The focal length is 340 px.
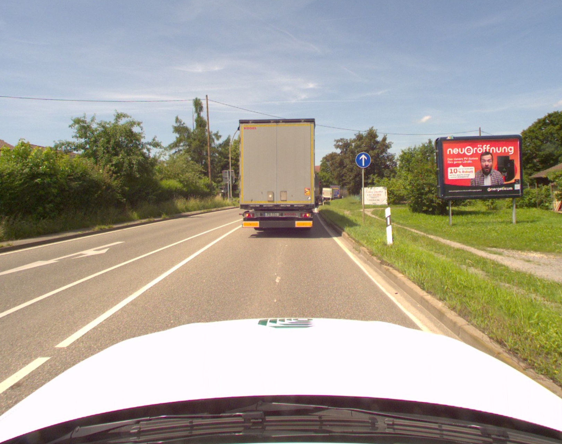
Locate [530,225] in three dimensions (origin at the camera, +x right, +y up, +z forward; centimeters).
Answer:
(1065, -11, 1443)

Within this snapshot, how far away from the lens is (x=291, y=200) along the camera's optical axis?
37.3ft

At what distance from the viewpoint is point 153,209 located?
2102cm

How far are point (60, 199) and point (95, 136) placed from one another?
6673mm

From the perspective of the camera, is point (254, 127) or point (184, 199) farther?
point (184, 199)

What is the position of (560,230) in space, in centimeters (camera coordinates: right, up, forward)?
(1064, -28, 1290)

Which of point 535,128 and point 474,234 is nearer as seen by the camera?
point 474,234

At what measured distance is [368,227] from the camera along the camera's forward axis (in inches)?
493

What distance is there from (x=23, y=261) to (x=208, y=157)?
3480 centimetres

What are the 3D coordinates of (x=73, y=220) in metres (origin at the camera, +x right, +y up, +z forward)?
(-8.68, 0.08, 14.07)

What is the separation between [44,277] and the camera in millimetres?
6306

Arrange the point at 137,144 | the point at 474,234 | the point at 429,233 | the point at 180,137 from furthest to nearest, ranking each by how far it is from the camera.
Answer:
the point at 180,137 > the point at 137,144 > the point at 429,233 > the point at 474,234

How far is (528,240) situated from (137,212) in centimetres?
1836

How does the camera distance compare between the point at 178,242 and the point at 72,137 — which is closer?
the point at 178,242

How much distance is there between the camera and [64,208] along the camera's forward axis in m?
14.1

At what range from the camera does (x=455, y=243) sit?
1175 centimetres

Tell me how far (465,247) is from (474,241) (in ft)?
2.80

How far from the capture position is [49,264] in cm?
747

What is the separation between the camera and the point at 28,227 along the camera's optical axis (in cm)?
1157

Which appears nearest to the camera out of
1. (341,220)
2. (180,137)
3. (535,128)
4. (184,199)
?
(341,220)

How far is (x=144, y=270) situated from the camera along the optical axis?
22.6ft

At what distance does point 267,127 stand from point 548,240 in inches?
396

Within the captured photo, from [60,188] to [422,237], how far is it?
14157mm
